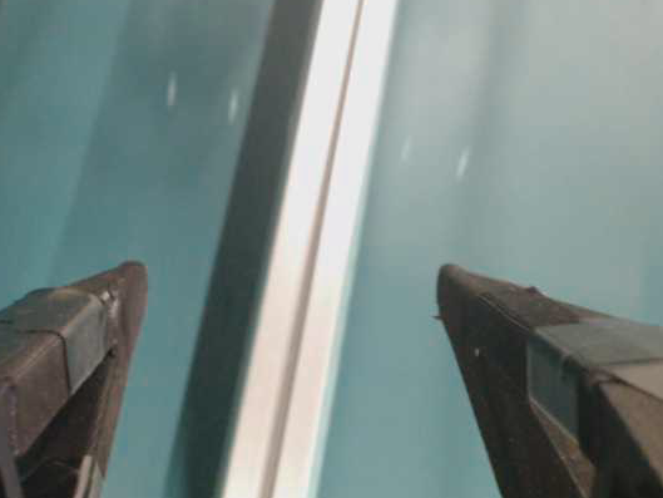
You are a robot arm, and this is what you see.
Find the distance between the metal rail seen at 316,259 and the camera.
351 mm
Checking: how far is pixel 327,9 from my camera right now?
386 mm
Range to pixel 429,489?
338 mm
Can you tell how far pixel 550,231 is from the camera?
382 mm
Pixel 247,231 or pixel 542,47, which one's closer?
pixel 247,231
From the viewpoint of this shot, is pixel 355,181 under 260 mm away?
no
